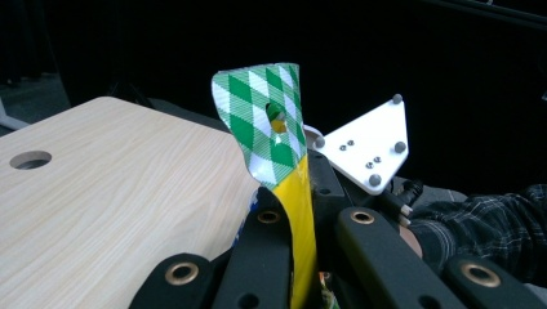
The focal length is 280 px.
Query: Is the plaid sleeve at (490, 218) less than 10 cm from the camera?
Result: No
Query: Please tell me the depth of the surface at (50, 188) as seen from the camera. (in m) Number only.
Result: 0.388
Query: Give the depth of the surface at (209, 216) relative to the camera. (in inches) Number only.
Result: 15.9
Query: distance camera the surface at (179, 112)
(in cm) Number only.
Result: 161.9
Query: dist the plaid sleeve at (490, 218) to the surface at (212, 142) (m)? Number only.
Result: 0.458
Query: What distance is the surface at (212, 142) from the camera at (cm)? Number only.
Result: 56.5
